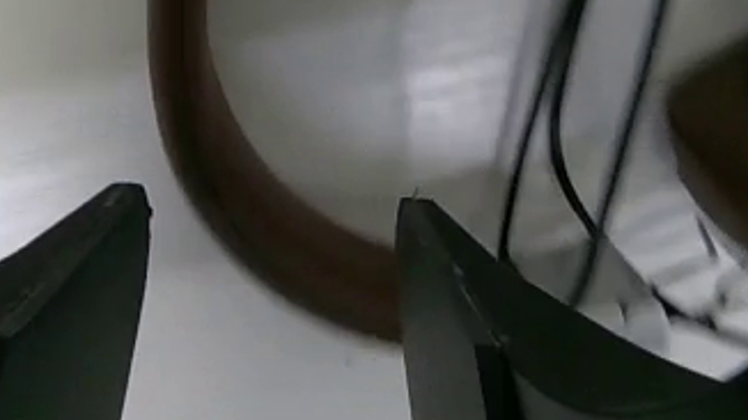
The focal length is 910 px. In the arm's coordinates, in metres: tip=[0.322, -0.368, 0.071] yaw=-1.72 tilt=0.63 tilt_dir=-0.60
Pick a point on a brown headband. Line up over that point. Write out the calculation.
Brown headband: pixel (200, 10)
Going straight down, the gripper lands at: (228, 151)
Offset right in the picture ≈ -0.005 m
Offset up in the picture ≈ 0.029 m
Picture right, in the arm's axes = (cos(yaw), sin(yaw)) = (cos(-1.72), sin(-1.72)) = (-0.149, -0.989)
Picture up, in the arm's axes = (-sin(yaw), cos(yaw)) = (0.989, -0.149)
Move = offset right × picture right + offset up × picture up = -0.005 × (-0.149, -0.989) + 0.029 × (0.989, -0.149) = (0.029, 0.001) m
Target = tip + move = (0.322, -0.368) + (0.029, 0.001) = (0.351, -0.367) m
Length of the move = √(0.029² + 0.001²) = 0.029 m
Lined up already (within 0.02 m)? 0.029 ≥ 0.02, so no
